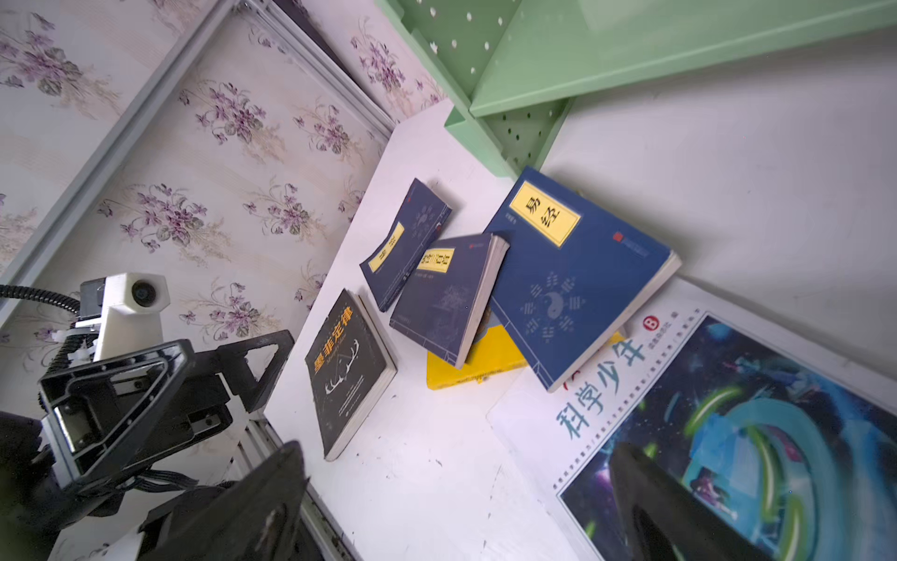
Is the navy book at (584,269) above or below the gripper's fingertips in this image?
The navy book at (584,269) appears above the gripper's fingertips in the image.
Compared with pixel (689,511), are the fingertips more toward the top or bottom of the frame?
The fingertips are closer to the top edge than pixel (689,511).
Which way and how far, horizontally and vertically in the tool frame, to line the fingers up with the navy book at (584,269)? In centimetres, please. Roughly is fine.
It's 11 centimetres to the right and 3 centimetres down in the gripper's frame.
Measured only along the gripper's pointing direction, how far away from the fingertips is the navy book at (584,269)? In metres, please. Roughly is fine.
Roughly 0.18 metres.
